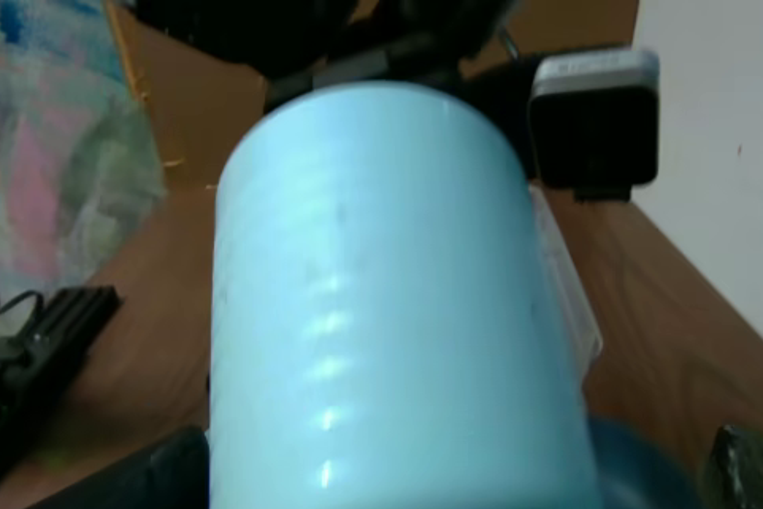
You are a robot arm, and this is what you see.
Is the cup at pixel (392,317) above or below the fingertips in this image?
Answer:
above
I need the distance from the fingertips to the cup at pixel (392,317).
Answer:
about 33mm
